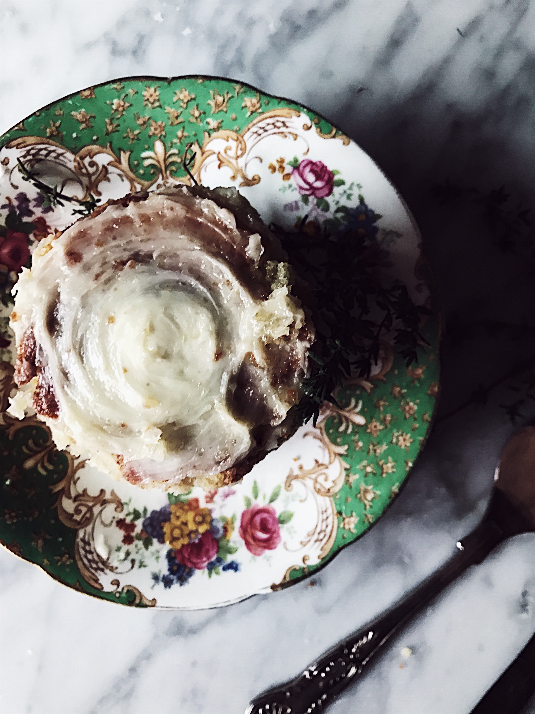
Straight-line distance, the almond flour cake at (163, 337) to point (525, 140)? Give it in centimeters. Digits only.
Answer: 16.2
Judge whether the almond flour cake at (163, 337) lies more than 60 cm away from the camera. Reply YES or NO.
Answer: NO
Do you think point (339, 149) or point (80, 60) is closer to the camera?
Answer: point (339, 149)
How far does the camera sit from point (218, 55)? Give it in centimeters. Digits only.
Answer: 32.2
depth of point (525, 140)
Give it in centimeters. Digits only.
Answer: 31.5
